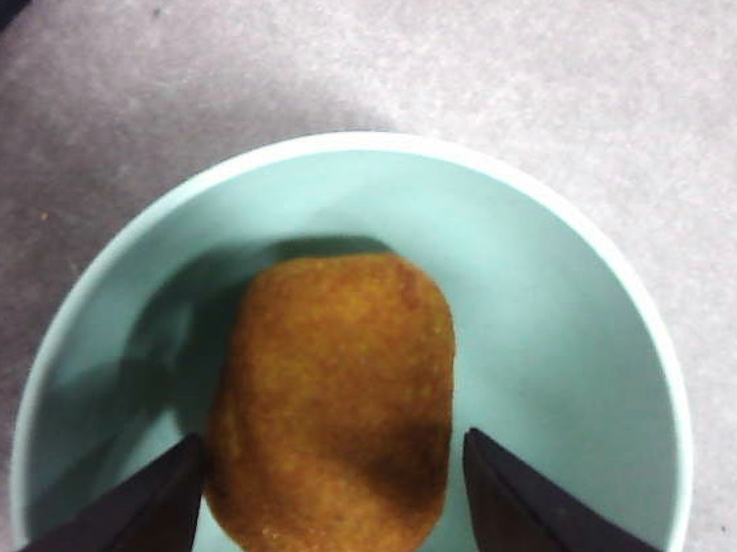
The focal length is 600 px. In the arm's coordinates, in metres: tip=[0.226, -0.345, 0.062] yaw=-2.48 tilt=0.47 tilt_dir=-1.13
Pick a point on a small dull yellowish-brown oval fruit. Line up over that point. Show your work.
Small dull yellowish-brown oval fruit: at (333, 415)
Where the gripper would land: (341, 449)
Gap right in the image ≈ -0.003 m
Gap up in the image ≈ 0.007 m
Image right, in the arm's axes = (cos(yaw), sin(yaw)) = (cos(-2.48), sin(-2.48)) = (-0.789, -0.614)
Image up, in the arm's axes = (-sin(yaw), cos(yaw)) = (0.614, -0.789)
Move = gap right * image right + gap up * image up = -0.003 * (-0.789, -0.614) + 0.007 * (0.614, -0.789) = (0.007, -0.004) m
Target = tip + move = (0.226, -0.345) + (0.007, -0.004) = (0.233, -0.349) m
Distance to move = sqrt(0.007^2 + (-0.004)^2) = 0.008 m
Lined up to begin with (within 0.02 m)? 0.008 < 0.02, so yes
